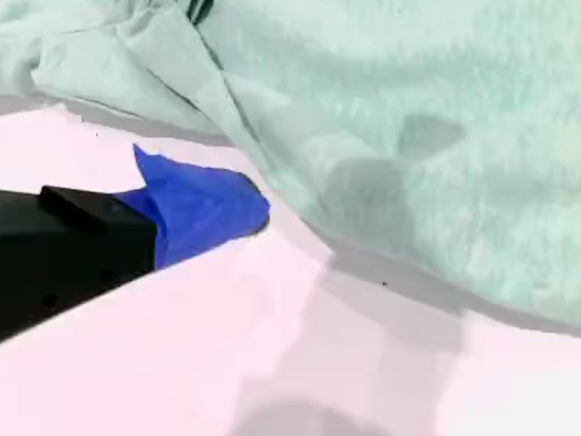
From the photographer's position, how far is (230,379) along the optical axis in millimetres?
165

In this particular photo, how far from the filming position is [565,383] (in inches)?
4.65

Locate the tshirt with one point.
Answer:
(511, 106)

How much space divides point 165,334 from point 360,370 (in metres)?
0.070

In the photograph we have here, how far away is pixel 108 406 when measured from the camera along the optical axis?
18.8 centimetres

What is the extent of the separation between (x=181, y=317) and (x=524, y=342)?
10.4 cm

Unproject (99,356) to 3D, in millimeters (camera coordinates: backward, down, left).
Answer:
(-196, 49, 67)

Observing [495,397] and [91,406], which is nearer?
[495,397]

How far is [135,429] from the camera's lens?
17.9 centimetres

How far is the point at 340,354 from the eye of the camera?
0.148 m

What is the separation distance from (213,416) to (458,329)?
77mm

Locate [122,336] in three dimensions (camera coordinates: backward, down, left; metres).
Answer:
(-0.193, 0.041, 0.058)

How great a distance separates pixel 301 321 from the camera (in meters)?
0.157

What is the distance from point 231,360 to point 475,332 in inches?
2.83

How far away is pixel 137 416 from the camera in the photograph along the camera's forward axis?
0.593ft

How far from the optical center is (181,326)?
18.0 cm

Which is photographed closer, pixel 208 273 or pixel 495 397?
pixel 495 397

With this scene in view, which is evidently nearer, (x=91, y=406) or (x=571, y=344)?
(x=571, y=344)
